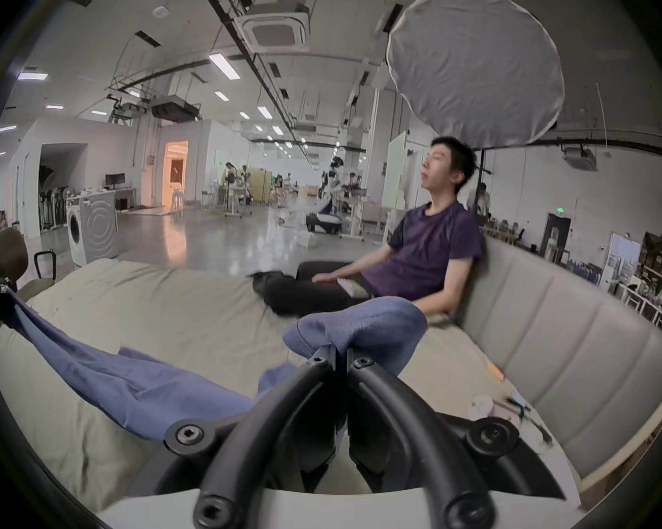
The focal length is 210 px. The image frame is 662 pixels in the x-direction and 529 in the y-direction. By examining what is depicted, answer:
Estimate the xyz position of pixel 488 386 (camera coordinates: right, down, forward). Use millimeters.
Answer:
(424, 342, 417)

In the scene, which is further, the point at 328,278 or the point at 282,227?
the point at 282,227

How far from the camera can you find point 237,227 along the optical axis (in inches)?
159.27

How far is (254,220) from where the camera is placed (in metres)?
4.787

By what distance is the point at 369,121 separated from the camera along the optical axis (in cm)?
596.7

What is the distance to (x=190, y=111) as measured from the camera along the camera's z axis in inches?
183.30

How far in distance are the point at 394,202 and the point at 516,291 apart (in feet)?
11.302

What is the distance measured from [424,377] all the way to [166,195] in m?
8.175

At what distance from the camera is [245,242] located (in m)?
3.199

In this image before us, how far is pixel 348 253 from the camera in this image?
306.6cm

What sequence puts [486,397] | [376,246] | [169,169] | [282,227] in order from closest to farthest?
[486,397]
[376,246]
[282,227]
[169,169]

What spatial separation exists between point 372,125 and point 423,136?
1598 millimetres

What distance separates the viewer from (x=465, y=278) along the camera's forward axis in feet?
2.019

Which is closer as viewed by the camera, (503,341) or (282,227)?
(503,341)

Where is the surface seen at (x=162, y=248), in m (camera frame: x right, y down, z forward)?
(-2.557, -0.218, 2.580)

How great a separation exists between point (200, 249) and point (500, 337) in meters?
3.273

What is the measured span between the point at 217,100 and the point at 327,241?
21.597ft

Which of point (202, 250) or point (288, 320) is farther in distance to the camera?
point (202, 250)

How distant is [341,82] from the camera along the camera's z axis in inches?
198.27

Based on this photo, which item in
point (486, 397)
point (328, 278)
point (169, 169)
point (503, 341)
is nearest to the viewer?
point (486, 397)

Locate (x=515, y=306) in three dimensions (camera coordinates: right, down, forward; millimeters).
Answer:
(526, 127, 450)

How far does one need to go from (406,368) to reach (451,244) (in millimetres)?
423

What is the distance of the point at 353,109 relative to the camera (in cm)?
589.0
